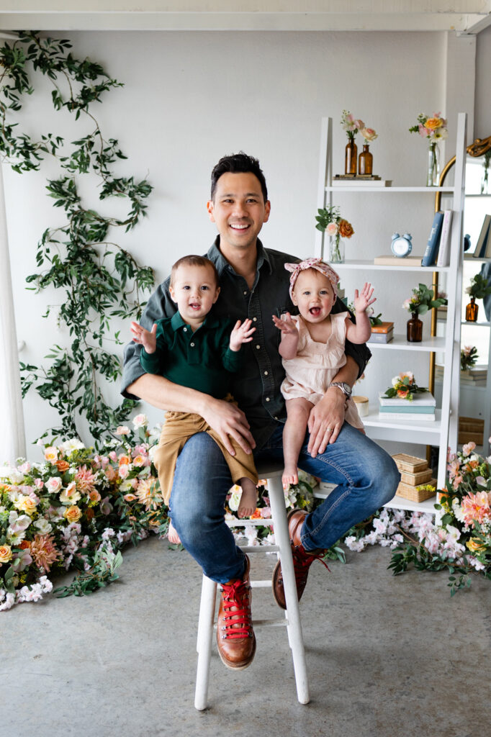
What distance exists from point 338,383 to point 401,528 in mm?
1358

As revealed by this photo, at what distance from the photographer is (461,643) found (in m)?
2.43

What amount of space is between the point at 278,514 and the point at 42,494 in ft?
4.87

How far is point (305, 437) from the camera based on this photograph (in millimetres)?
2141

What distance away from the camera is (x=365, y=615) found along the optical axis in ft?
8.59

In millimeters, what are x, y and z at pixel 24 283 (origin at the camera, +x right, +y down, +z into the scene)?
(-1269, -489, 3898)

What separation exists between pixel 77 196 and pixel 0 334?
958 millimetres

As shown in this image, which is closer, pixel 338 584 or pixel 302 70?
pixel 338 584

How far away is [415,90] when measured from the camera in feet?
11.3

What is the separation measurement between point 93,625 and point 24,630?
258 mm

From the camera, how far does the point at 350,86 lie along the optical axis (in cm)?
347

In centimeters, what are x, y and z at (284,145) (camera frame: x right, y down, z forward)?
(21, -117, 358)

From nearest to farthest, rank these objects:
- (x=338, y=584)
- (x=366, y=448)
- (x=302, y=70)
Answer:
(x=366, y=448)
(x=338, y=584)
(x=302, y=70)

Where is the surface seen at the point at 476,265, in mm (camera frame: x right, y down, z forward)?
(1192, -534, 3512)

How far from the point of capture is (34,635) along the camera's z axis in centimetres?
251

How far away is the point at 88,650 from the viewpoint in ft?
7.91

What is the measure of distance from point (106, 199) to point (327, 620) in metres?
2.47

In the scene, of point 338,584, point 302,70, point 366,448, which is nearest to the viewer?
point 366,448

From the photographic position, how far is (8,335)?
3307 mm

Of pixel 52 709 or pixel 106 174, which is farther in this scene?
pixel 106 174

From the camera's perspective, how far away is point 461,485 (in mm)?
3039

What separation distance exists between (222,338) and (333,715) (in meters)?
1.19

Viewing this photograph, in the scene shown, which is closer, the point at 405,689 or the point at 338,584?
the point at 405,689
